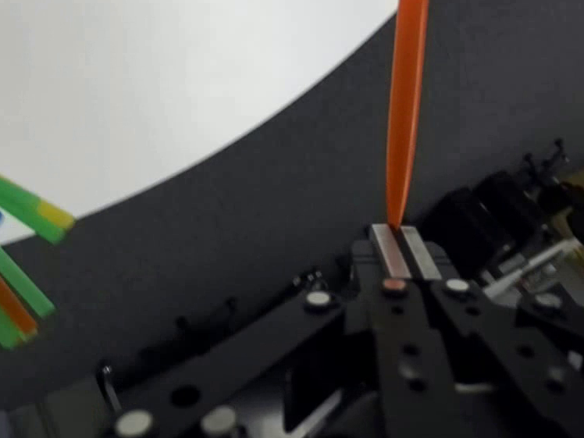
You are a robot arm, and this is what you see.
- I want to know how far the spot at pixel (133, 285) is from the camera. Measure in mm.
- It's roughly 2511 mm from the lens.
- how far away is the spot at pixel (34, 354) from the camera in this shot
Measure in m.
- 2.526 m or so.
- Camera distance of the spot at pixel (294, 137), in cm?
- Maybe 224.5 cm.
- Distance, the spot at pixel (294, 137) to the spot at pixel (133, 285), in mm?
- Roughly 1035 mm in a straight line.
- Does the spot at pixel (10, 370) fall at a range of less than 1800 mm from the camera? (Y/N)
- N
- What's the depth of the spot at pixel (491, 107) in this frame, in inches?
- Estimated at 121.6 in.
